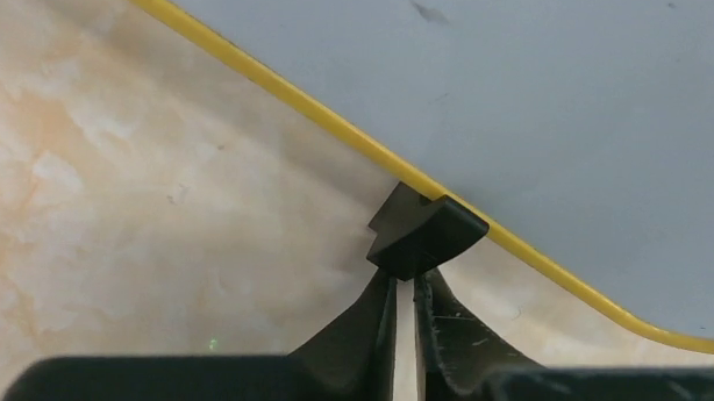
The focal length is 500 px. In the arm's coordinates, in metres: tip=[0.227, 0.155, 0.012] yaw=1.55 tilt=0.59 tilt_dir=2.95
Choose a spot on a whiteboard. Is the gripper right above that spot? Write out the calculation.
Whiteboard: at (626, 78)
Going straight down, the gripper lands at: (405, 265)
Error right in the image ≈ 0.067 m
Error up in the image ≈ 0.054 m
Image right, in the arm's axes = (cos(yaw), sin(yaw)) = (cos(1.55), sin(1.55)) = (0.021, 1.000)
Image up, in the arm's axes = (-sin(yaw), cos(yaw)) = (-1.000, 0.021)
Move = error right * image right + error up * image up = 0.067 * (0.021, 1.000) + 0.054 * (-1.000, 0.021) = (-0.053, 0.068) m
New position = tip + move = (0.227, 0.155) + (-0.053, 0.068) = (0.174, 0.223) m
Length of the move = sqrt((-0.053)^2 + 0.068^2) = 0.086 m
Lined up (within 0.02 m)? 0.086 >= 0.02, so no
